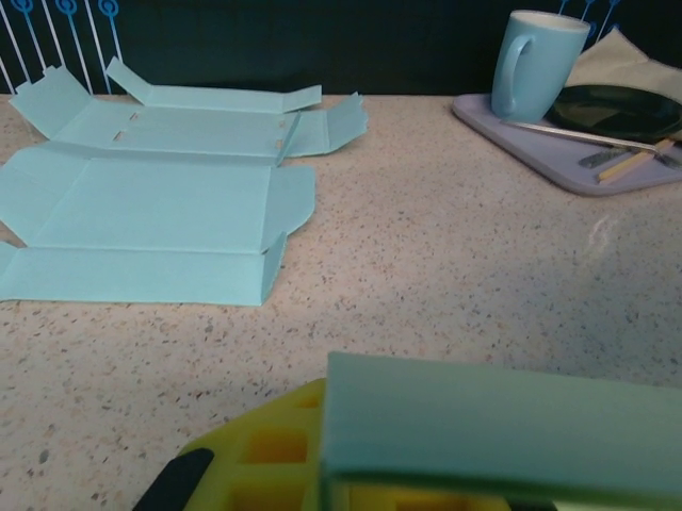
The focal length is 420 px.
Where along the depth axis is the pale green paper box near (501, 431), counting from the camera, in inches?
Around 2.0 in.

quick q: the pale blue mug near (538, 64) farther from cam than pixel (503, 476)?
Yes.

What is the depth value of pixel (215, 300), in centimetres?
Around 23.4 cm.

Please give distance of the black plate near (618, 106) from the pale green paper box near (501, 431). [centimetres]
Around 57.9 cm.

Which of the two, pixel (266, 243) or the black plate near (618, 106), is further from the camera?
The black plate near (618, 106).

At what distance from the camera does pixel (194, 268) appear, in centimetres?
Around 25.0 cm.

